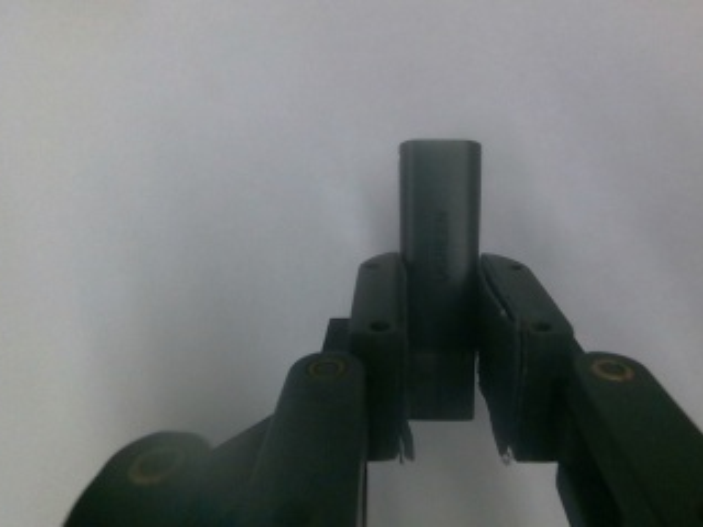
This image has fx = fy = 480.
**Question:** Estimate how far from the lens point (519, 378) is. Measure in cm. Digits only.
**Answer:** 7.1

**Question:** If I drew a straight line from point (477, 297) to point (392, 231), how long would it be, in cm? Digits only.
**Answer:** 5.3

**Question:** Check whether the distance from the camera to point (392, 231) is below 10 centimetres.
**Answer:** no

